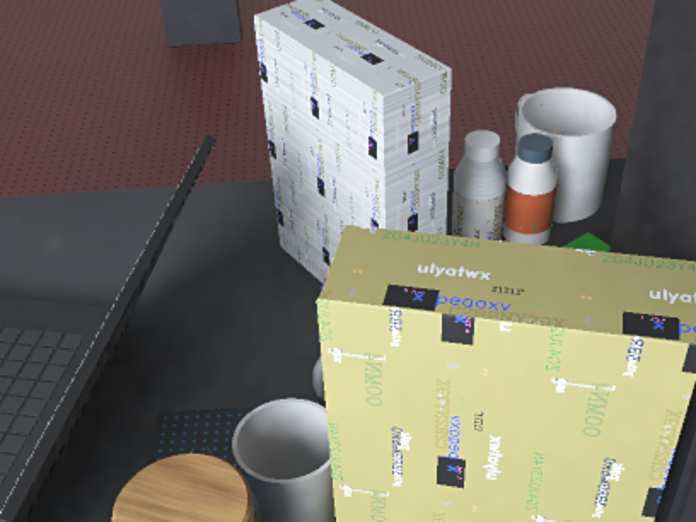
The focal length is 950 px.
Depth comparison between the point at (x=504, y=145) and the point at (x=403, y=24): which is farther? point at (x=403, y=24)
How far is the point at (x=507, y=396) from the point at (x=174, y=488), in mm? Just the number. 199
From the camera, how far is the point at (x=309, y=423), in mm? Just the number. 638
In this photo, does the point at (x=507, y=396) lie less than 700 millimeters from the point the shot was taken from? yep
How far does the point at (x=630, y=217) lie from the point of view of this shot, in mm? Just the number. 665
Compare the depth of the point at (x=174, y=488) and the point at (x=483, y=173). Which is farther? point at (x=483, y=173)
